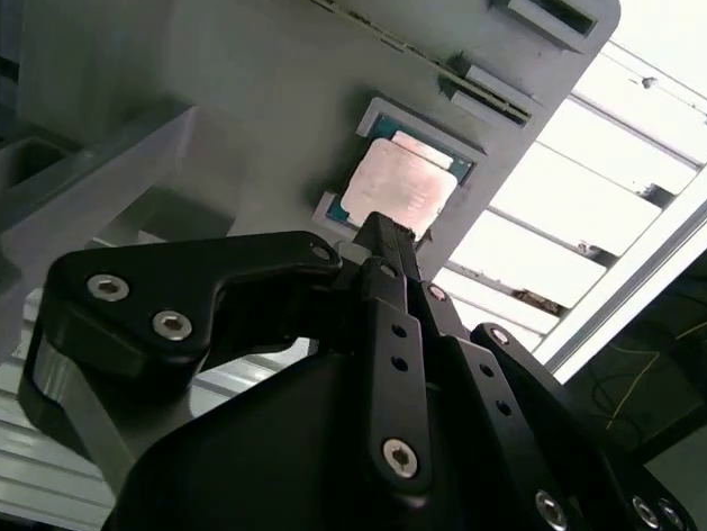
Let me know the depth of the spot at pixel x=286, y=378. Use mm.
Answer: Around 81 mm
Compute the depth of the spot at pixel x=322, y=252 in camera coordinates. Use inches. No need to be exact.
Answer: Around 5 in
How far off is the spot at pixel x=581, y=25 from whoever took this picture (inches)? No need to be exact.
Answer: Around 6 in
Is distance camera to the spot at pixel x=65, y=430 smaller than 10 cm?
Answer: Yep
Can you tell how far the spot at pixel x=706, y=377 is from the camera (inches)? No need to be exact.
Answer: Around 48 in
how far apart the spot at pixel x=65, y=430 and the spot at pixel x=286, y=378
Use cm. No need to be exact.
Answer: Around 4 cm
